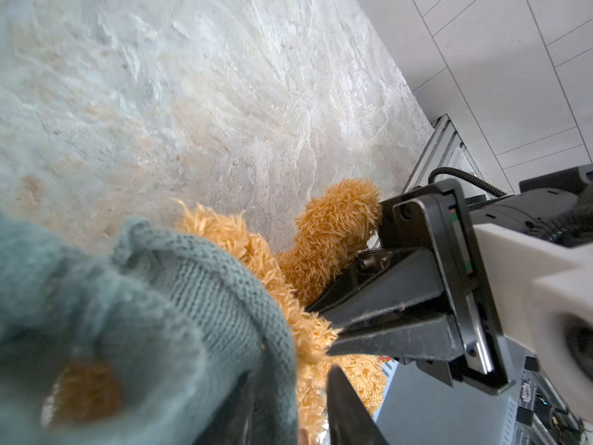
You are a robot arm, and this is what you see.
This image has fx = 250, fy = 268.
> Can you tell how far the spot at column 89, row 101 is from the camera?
23.2 cm
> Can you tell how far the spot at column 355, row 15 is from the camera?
46.5 cm
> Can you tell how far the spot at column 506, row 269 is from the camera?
10.7 cm
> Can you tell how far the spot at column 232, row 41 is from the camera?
32.3 cm
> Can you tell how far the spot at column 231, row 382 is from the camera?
7.9 cm
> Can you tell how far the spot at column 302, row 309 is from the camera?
11.1 cm
